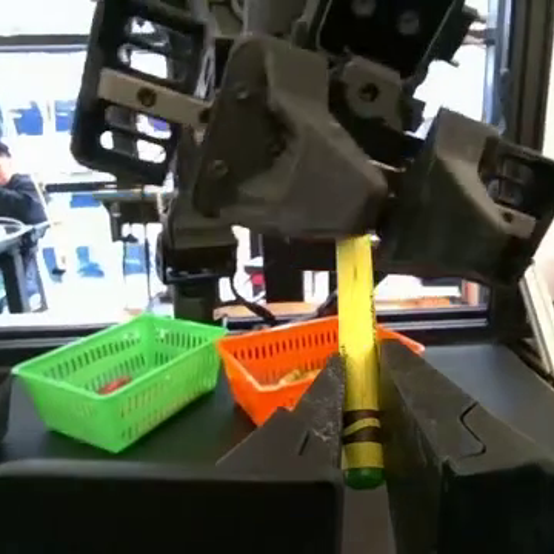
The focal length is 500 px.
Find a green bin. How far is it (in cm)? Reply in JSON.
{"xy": [168, 343], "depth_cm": 51.0}
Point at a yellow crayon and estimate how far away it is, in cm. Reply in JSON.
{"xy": [362, 456], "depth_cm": 9.6}
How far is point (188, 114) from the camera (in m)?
0.162
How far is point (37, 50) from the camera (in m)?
2.864
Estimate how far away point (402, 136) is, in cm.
17.9
